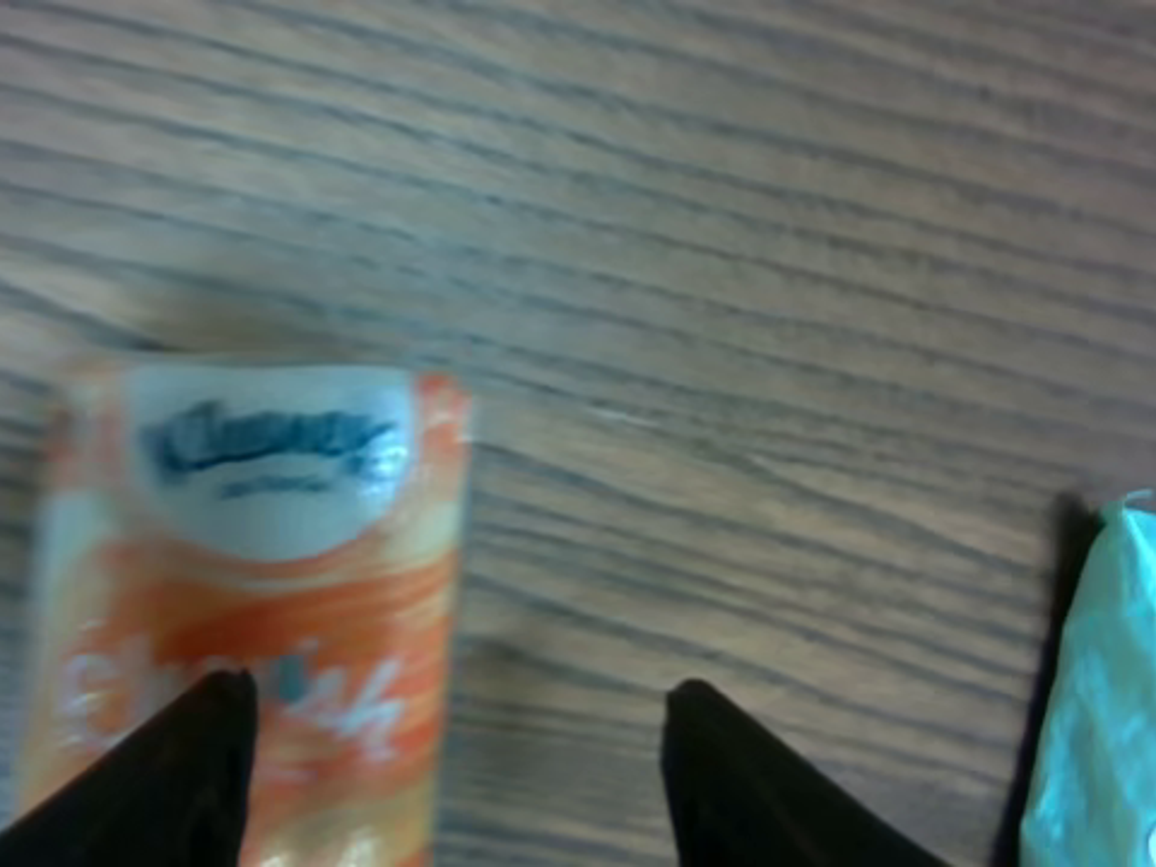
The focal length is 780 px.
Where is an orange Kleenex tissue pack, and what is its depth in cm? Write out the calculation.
Pixel: (249, 518)
Endpoints: (35, 592), (448, 628)
Apparent size = √((448 − 35)² + (628 − 592)²) = 415 px
Physical size ≈ 5.4 cm
Distance = focal length × physical size / apparent size = 780 × 5.4 / 415 = 10.1 cm
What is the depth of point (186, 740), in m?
0.074
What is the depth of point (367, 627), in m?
0.101
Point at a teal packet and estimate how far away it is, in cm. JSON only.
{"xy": [1137, 767], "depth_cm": 14.1}
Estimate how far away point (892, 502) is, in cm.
15.0
